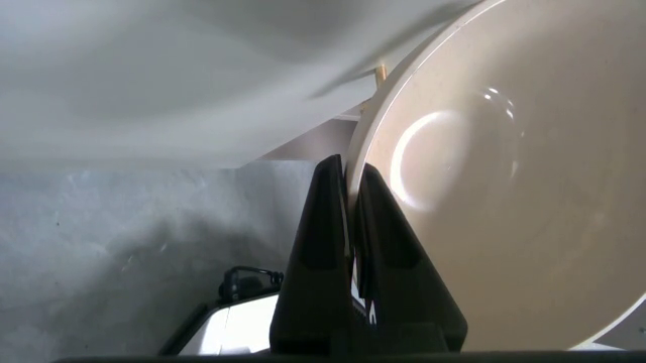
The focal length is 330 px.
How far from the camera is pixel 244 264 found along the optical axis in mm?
779

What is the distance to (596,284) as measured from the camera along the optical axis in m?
0.150

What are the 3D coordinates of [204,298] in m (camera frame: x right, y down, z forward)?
(-0.260, 0.250, 0.723)

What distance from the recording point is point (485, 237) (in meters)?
0.177

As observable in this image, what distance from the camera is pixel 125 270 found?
0.643 meters

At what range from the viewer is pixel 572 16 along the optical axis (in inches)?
5.21

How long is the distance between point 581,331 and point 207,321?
486 millimetres

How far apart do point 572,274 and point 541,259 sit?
1.4 cm

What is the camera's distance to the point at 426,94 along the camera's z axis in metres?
0.151

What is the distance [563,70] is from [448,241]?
0.315 feet

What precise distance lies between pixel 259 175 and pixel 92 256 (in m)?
0.378

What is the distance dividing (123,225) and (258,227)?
286 millimetres

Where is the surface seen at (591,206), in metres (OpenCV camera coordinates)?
(0.131, 0.010, 0.159)

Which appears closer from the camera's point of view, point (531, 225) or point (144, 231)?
point (531, 225)

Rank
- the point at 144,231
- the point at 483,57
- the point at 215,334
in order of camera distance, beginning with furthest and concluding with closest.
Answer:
the point at 144,231, the point at 215,334, the point at 483,57

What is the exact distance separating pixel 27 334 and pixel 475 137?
75.4 centimetres

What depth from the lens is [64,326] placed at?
58.6 centimetres

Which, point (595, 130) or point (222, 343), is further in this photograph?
point (222, 343)

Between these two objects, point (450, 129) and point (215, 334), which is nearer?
point (450, 129)

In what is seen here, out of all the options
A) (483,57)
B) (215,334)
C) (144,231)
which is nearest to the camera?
(483,57)

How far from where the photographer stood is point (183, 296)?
2.293ft

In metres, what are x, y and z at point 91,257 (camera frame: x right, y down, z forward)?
(-0.433, 0.136, 0.613)

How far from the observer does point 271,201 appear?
2.711ft
